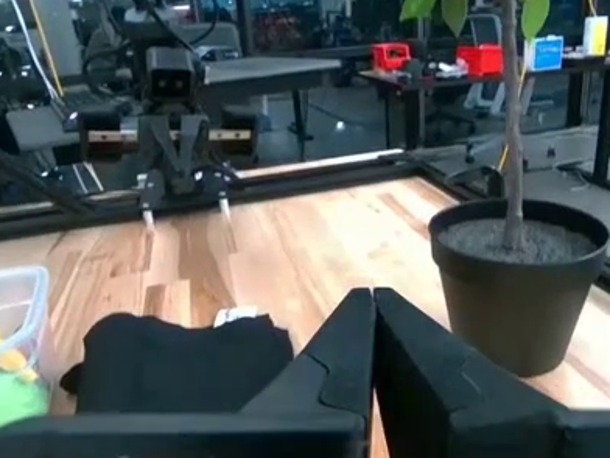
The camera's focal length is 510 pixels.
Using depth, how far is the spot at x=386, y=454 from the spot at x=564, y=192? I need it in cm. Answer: 322.1
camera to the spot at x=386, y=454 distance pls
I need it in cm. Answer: 30.2
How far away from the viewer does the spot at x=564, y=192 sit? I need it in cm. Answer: 308.3
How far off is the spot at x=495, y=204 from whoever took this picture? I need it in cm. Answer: 40.8
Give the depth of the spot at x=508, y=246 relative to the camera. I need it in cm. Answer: 35.4
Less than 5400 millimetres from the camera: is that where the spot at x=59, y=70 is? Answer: yes
